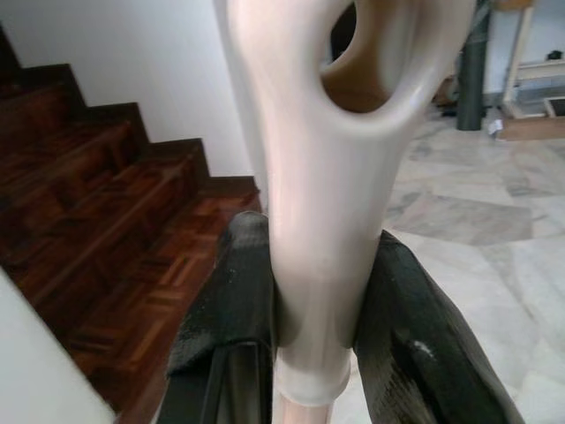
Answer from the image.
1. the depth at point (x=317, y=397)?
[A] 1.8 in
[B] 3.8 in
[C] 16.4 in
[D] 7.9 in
B
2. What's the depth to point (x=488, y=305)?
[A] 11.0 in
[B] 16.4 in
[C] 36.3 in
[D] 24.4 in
C
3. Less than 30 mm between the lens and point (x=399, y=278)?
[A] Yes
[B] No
B
